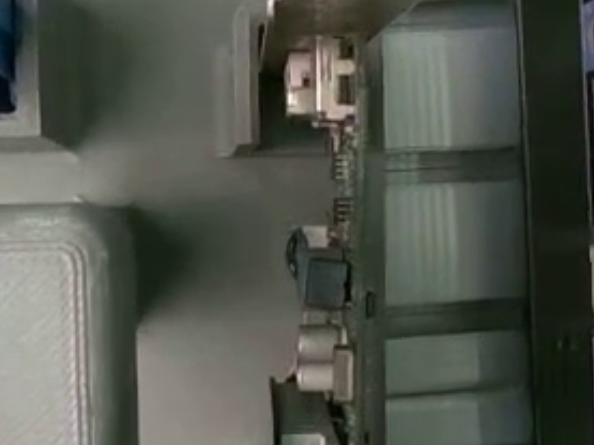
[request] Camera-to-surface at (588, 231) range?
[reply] About 20.5 cm.
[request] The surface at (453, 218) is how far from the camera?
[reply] Its depth is about 21.8 cm.
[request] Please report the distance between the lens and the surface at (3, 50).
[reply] Looks like 16.0 cm.
